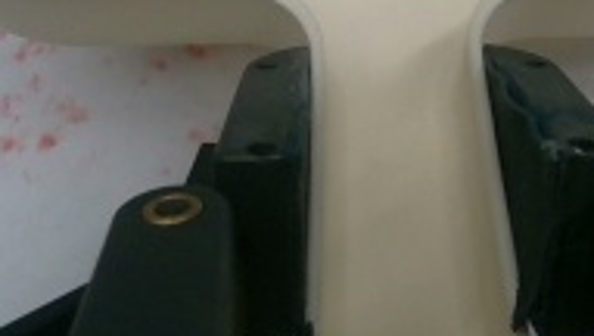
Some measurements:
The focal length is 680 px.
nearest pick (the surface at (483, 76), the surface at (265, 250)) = The surface at (265, 250)
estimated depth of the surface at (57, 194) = 16.6 cm
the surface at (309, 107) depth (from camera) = 8.7 cm
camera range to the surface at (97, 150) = 16.7 cm
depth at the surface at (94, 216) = 16.2 cm
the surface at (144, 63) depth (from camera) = 17.2 cm
